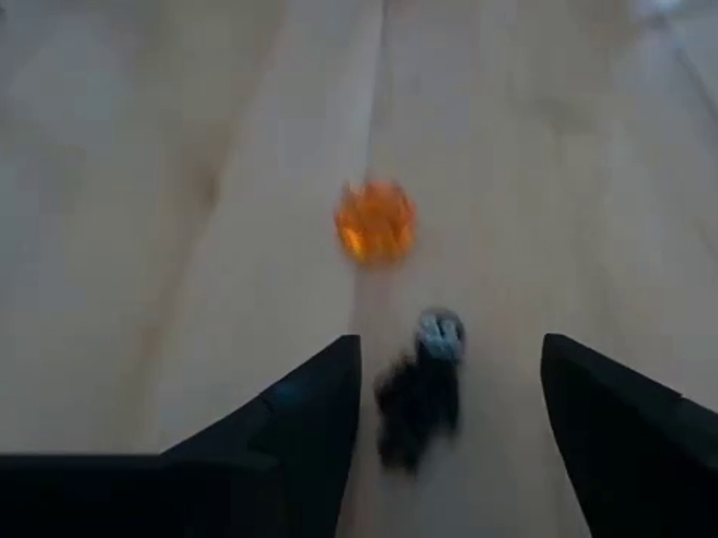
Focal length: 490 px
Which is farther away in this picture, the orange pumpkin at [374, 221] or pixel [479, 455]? The orange pumpkin at [374, 221]
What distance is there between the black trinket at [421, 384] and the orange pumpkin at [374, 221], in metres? 0.051 metres
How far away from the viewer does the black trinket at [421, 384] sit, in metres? 0.113 metres
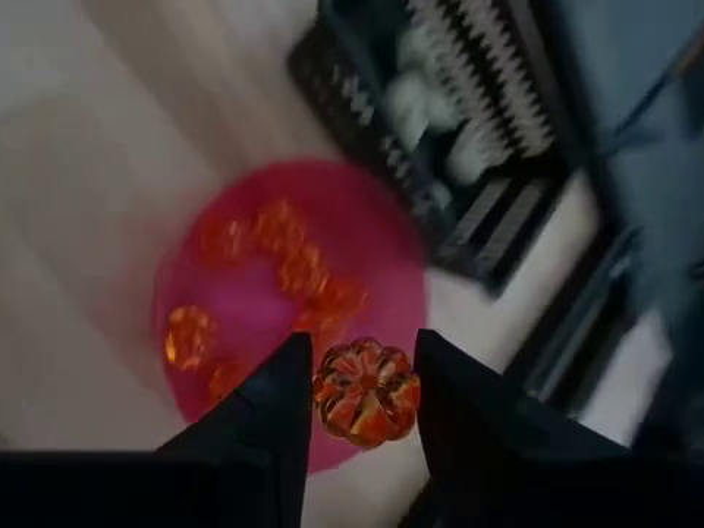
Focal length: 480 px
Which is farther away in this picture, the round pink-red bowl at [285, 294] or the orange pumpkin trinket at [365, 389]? The round pink-red bowl
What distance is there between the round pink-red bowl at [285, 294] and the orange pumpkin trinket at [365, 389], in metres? 0.127 metres
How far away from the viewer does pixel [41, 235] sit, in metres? 0.159 metres
